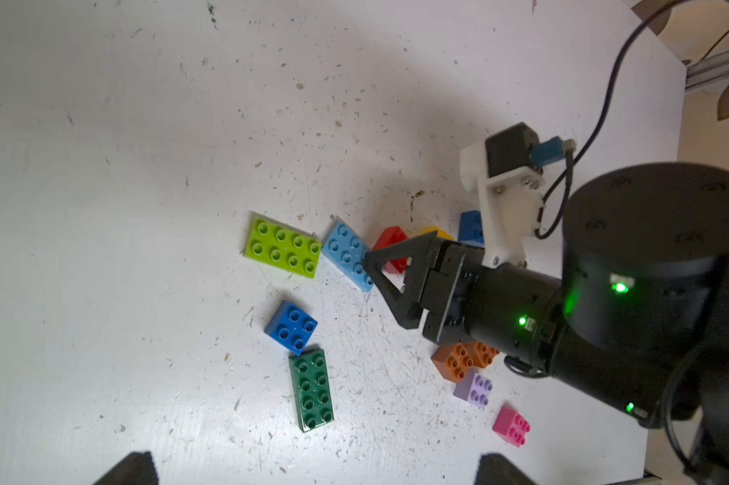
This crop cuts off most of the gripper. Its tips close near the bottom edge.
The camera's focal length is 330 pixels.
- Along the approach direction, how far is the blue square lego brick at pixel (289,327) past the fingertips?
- 6.6 inches
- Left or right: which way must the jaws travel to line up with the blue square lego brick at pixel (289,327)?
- left
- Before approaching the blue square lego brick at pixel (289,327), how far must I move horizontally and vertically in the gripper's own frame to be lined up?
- 0.9 inches left, 2.6 inches down
